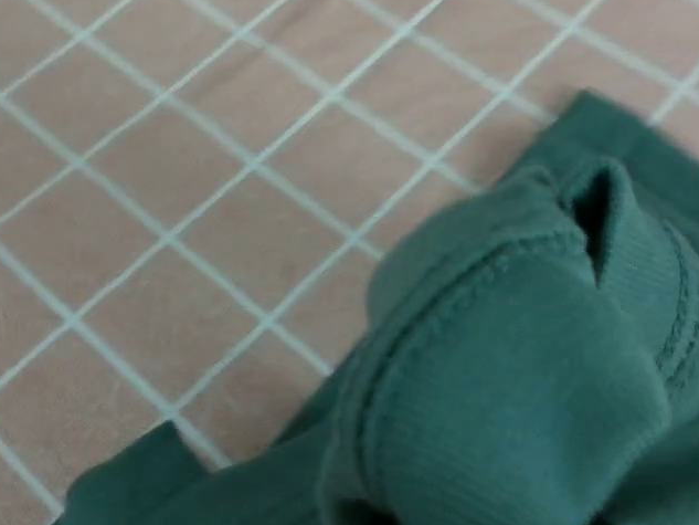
Q1. The spot at pixel (x=409, y=100) or the spot at pixel (x=250, y=484): which one is farther away from the camera?
A1. the spot at pixel (x=409, y=100)

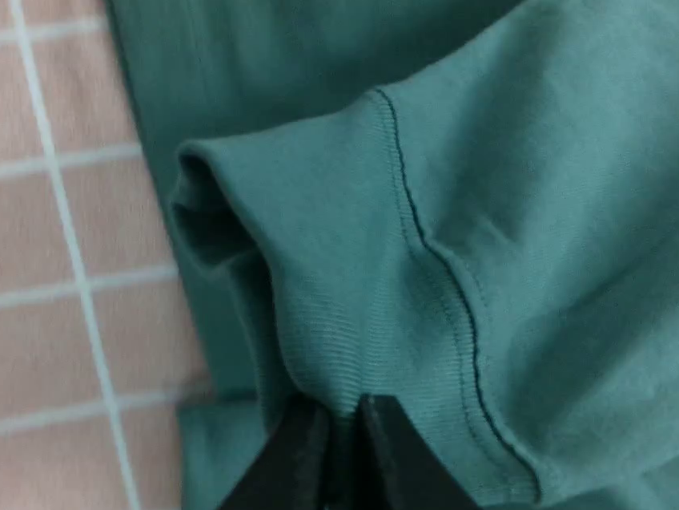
Q2. The spot at pixel (x=548, y=333) or the spot at pixel (x=671, y=20): which one is farther away from the camera?
A2. the spot at pixel (x=671, y=20)

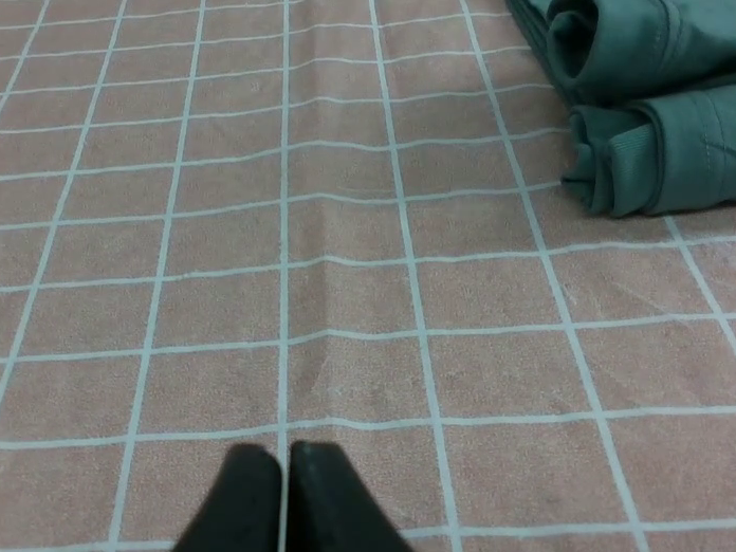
Q3. The spot at pixel (x=476, y=21) or the spot at pixel (x=7, y=329): which one is farther away from the camera?
A3. the spot at pixel (x=476, y=21)

